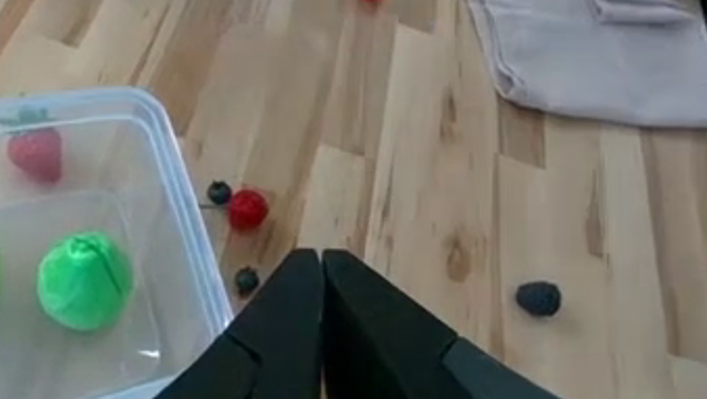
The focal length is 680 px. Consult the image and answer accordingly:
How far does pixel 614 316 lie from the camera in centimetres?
50.4

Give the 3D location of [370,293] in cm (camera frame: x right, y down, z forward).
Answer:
(0.2, 1.2, 8.8)

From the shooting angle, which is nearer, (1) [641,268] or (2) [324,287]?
(2) [324,287]

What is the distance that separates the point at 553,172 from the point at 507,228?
0.078 meters

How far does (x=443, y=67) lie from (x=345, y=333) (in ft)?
1.662

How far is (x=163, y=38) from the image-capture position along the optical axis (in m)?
0.481

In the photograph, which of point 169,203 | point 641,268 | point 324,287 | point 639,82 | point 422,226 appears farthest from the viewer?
point 639,82

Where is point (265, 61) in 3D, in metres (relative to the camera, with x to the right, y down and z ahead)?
(-0.067, -0.105, 0.506)

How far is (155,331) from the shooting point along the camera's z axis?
1.241 feet

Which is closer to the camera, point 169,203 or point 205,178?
point 169,203

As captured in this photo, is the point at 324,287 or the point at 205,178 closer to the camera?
the point at 324,287

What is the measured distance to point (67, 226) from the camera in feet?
1.273

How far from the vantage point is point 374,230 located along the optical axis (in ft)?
1.527

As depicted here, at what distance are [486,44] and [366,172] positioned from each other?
195 mm

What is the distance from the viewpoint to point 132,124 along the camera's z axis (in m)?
0.416

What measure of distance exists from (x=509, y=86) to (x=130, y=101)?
12.63 inches

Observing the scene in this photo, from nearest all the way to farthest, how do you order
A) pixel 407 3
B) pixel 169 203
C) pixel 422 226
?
pixel 169 203 → pixel 422 226 → pixel 407 3

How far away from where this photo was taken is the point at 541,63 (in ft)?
2.000

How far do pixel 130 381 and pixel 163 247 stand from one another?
8.3 cm

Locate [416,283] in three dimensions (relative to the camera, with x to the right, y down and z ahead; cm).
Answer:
(3.9, 5.5, 45.7)

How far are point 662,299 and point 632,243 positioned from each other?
0.046m

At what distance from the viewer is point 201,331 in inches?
14.61

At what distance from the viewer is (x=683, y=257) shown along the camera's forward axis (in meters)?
0.559
